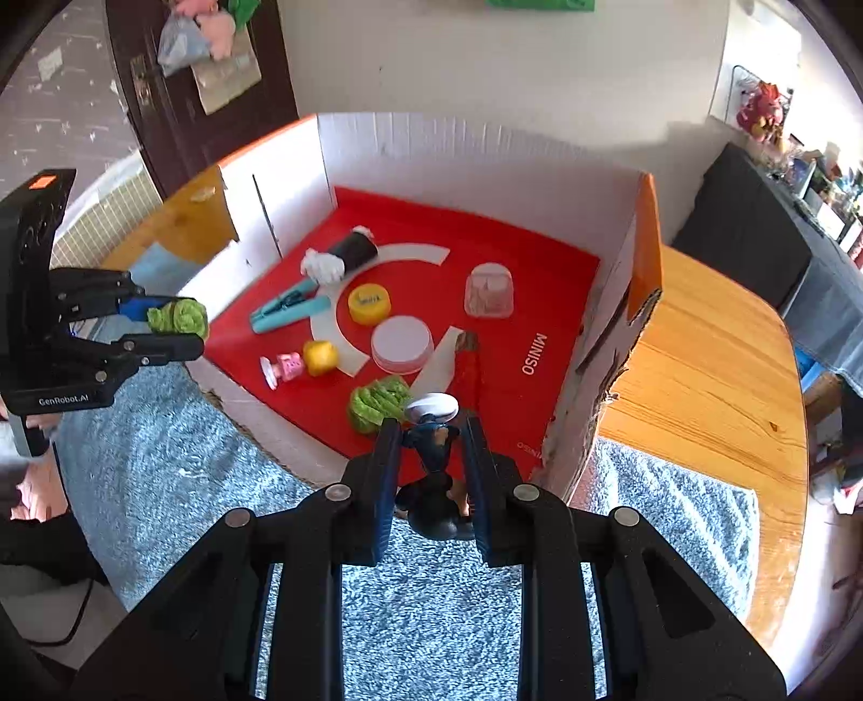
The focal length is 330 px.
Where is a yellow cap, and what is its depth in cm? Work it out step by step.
Location: (370, 308)
Opposite edges: (348, 307), (390, 301)
Span in pixels = √((390 - 348)² + (307 - 301)²) = 42 px
True span ≈ 2.9 cm
Depth = focal length · true span / span in pixels = 330 · 2.9 / 42 = 22.8 cm
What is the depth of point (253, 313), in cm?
22.2
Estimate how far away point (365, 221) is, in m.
0.304
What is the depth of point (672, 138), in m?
0.729
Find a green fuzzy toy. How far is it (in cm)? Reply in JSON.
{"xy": [178, 320], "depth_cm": 15.6}
